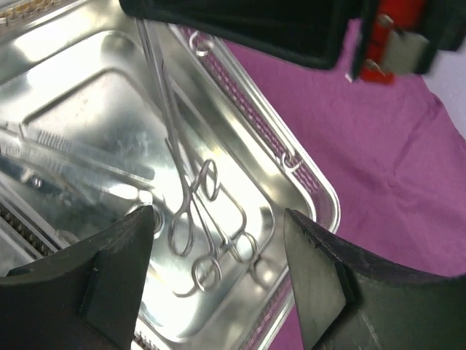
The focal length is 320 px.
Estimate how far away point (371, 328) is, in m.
0.062
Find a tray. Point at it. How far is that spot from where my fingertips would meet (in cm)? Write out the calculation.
Where the fingertips would meet: at (217, 214), depth ≈ 14.9 cm
Tray: at (37, 101), depth ≈ 21.3 cm
Forward = object depth − fingertip depth = 21.3 − 14.9 = 6.4 cm
Right of the fingertips ≈ -12.4 cm
Down from the fingertips ≈ -6.9 cm
Distance = √(forward² + right² + down²) = √(6.4² + (-12.4)² + (-6.9)²) = 15.6 cm
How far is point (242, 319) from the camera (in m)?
0.233
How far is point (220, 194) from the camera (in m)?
0.273
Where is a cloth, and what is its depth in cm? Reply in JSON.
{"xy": [427, 215], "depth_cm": 43.9}
